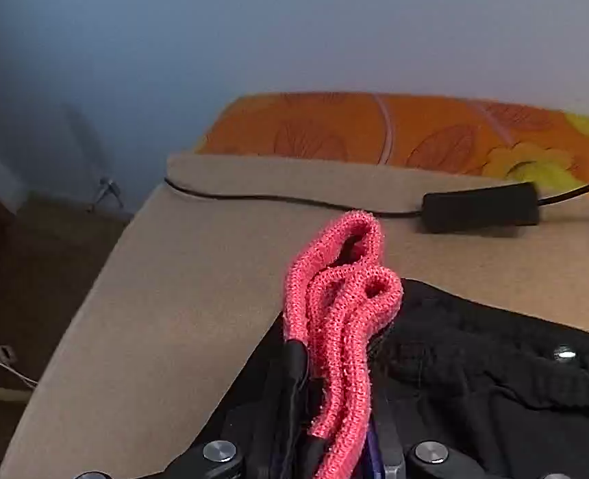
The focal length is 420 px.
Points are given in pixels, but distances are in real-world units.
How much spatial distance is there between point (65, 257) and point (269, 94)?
95.0 cm

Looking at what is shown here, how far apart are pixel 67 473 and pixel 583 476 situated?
0.308 meters

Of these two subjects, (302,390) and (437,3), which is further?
(437,3)

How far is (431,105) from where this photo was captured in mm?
307

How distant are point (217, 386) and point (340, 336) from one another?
167 mm

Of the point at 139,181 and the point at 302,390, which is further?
the point at 139,181

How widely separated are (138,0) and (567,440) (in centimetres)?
51.8

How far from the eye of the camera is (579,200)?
214 mm

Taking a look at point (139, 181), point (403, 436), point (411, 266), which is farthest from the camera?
point (139, 181)

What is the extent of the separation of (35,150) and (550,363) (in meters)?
1.051

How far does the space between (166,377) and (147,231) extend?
13.9 centimetres

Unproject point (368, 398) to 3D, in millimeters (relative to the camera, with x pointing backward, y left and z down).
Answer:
(-89, -16, 35)

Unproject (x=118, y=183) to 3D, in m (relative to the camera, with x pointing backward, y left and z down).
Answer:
(-0.773, 0.343, -0.109)

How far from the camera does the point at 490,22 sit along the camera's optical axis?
0.238 meters

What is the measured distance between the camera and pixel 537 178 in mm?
236

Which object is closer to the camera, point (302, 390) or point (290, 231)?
point (302, 390)

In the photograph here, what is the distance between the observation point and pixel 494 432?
6.09 inches

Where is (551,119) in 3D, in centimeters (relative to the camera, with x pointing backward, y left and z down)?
(-25.5, -18.3, -8.8)

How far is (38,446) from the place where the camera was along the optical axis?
254mm

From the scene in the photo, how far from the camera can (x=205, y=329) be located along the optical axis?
26.7 cm

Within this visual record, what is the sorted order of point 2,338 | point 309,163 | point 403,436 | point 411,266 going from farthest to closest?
point 2,338, point 309,163, point 411,266, point 403,436

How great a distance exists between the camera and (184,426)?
0.770 ft

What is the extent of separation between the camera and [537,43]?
22.7cm
